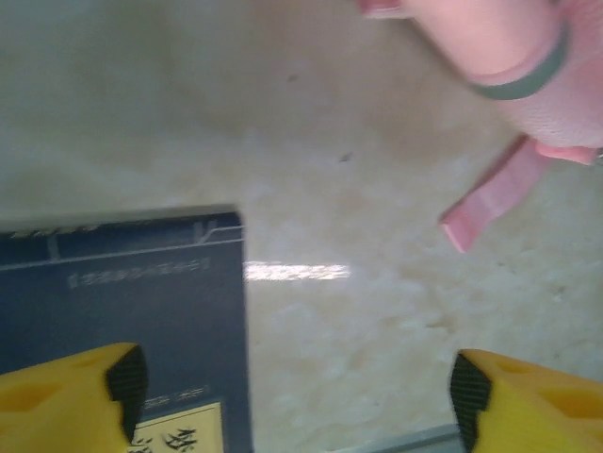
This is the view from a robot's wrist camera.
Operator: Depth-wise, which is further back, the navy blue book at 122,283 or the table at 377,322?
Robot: the table
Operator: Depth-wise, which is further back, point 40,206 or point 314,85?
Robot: point 314,85
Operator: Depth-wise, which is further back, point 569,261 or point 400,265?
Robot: point 569,261
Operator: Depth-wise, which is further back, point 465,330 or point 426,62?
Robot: point 465,330
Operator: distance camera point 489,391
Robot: 7.7 centimetres
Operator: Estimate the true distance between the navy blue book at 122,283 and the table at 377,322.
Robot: 13.3 centimetres
